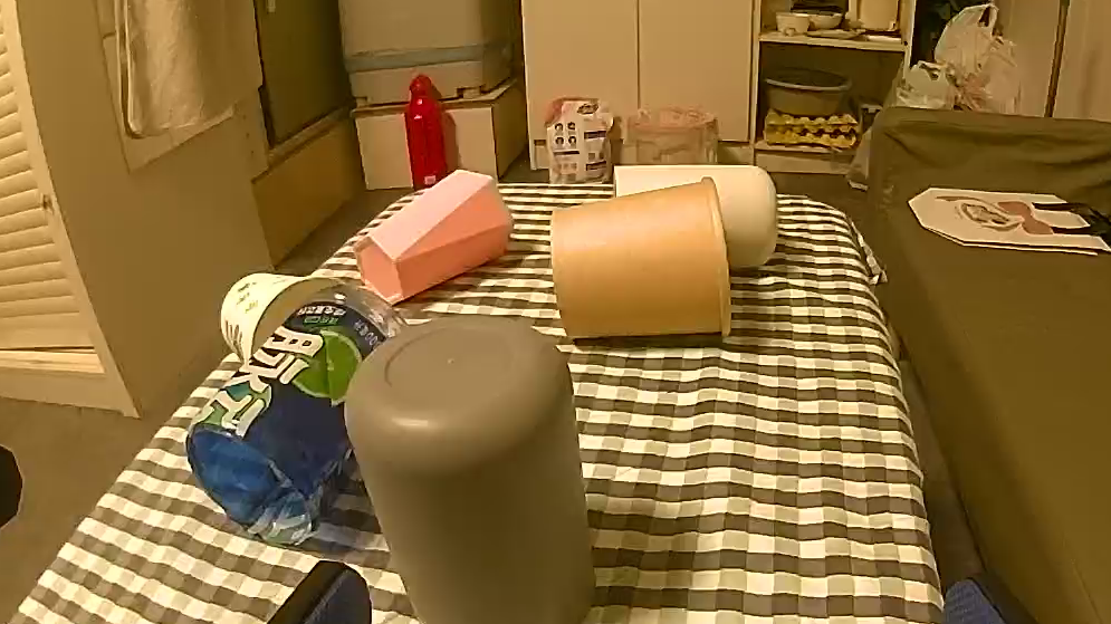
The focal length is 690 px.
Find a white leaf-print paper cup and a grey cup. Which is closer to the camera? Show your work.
White leaf-print paper cup: at (259, 309), depth ≈ 29.6 cm
Grey cup: at (477, 488), depth ≈ 17.7 cm
Comparison: 17.7 < 29.6
Answer: grey cup
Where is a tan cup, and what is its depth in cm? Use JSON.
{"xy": [644, 276], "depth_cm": 34.3}
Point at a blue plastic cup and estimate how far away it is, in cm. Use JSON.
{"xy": [281, 421], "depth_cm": 23.5}
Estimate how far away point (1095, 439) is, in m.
0.609
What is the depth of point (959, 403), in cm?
75.4
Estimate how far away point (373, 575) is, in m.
0.248
